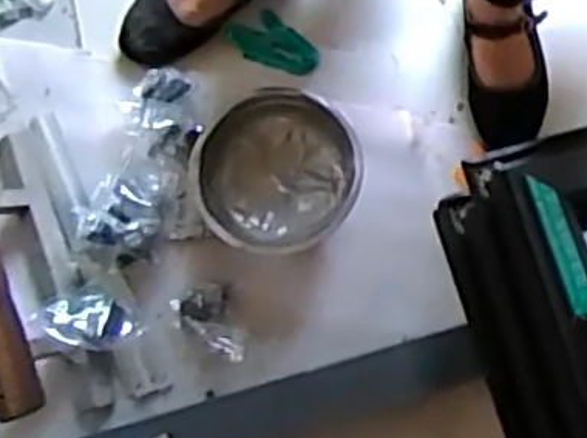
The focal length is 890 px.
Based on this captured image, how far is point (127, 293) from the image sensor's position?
40.85 inches

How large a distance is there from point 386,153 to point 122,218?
30.9cm

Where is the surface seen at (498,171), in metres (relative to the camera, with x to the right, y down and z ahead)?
(0.183, -0.042, 0.787)

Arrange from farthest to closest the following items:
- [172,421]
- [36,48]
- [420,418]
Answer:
[36,48] → [420,418] → [172,421]

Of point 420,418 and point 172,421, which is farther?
point 420,418

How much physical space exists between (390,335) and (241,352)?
0.541 ft

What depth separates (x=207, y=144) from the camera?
1001 mm

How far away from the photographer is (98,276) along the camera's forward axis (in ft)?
3.304

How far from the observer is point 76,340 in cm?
94.0

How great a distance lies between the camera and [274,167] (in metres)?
1.034

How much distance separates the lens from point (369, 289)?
1.023 m

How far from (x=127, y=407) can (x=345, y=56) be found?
0.480 m

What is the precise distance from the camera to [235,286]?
1.007 meters

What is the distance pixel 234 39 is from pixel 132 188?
0.225 m

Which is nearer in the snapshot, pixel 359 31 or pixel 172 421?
pixel 172 421

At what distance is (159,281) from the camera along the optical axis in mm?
1012

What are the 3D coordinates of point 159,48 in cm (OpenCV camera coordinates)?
(-15.3, -19.7, 103.7)

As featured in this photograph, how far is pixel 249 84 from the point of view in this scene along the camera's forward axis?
1.082 m

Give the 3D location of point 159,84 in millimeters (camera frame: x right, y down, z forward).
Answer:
(-153, -156, 1041)

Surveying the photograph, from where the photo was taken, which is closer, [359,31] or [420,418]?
[420,418]

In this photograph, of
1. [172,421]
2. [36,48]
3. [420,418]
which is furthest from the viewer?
[36,48]

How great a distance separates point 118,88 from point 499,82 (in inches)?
17.74

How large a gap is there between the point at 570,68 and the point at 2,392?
72.6cm
